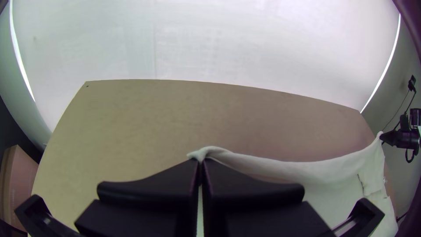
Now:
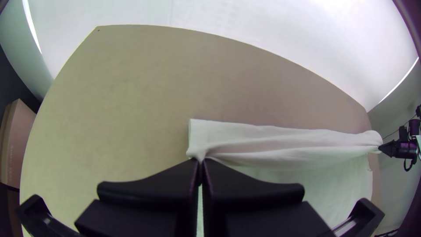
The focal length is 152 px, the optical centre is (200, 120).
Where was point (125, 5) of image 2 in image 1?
[111, 61]
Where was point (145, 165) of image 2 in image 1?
hidden
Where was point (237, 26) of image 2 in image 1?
[220, 70]
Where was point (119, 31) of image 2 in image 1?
[108, 87]
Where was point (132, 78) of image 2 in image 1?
[126, 139]
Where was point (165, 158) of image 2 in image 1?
hidden
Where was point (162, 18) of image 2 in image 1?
[147, 72]
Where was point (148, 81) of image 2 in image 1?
[141, 141]
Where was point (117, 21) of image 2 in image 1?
[106, 77]
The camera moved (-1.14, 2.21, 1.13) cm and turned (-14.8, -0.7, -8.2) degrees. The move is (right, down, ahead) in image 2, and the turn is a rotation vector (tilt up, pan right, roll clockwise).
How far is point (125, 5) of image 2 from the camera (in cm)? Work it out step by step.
Same point in image 1: (111, 61)
Lens distortion: too large to triangulate
Depth by eye ≈ 26.0 cm
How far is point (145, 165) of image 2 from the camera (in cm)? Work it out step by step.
Same point in image 1: hidden, so can't triangulate
Depth by eye ≈ 17.5 cm
